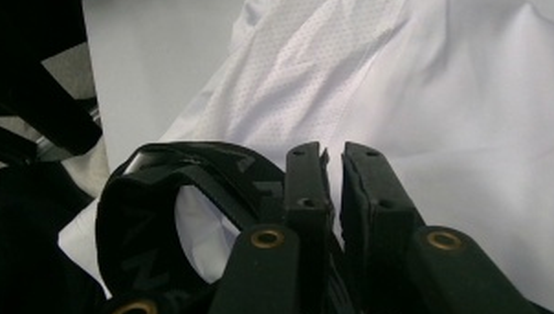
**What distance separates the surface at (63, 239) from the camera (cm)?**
Around 19.9 cm.

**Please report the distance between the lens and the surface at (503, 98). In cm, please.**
I'd estimate 15.1 cm.

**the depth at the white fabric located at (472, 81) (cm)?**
Looks like 15.9 cm.

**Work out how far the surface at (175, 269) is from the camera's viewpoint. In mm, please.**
It's about 168 mm away.

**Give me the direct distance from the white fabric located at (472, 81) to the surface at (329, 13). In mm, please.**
~65 mm

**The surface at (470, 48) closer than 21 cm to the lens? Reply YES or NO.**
YES.

